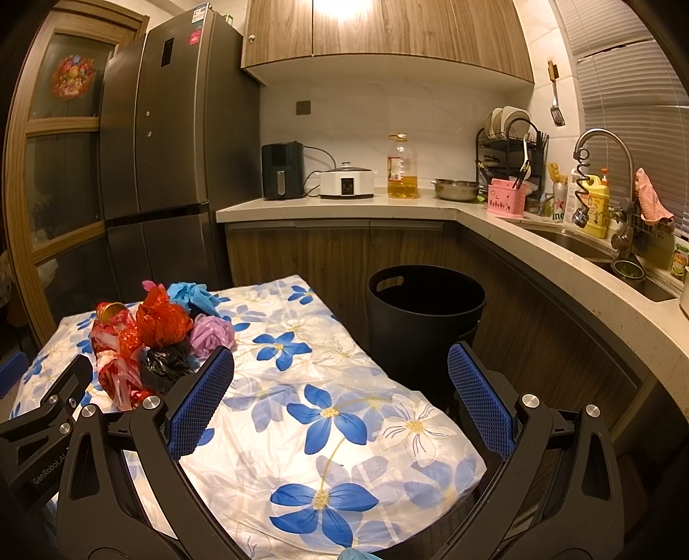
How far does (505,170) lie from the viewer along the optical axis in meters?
1.116

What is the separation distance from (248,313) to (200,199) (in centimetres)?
61.8

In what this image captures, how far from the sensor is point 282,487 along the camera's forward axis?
0.651ft

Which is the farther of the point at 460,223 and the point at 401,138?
the point at 401,138

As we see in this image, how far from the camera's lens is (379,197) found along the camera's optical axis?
49.04 inches

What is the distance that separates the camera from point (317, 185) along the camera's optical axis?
1399mm

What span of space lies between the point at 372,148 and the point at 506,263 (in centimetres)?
107.6

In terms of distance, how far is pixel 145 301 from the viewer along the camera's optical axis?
0.881ft

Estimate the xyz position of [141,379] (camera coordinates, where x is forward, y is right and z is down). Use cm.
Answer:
(24.5, -25.8, 13.6)

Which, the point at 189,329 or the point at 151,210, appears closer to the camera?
the point at 189,329

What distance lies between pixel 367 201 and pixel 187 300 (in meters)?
0.840

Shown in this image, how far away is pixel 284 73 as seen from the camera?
109.1cm

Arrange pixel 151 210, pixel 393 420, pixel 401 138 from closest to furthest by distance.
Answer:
pixel 393 420 < pixel 151 210 < pixel 401 138

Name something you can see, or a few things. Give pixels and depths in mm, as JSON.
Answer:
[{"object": "black bin", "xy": [424, 319], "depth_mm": 366}, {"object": "L-shaped counter", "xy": [345, 207], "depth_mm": 961}]

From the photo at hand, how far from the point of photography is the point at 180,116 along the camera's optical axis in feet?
2.418

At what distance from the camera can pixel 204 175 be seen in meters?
0.884

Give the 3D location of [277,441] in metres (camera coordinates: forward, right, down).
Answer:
(0.250, -0.072, 0.191)

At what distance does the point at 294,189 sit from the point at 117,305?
101.9 cm
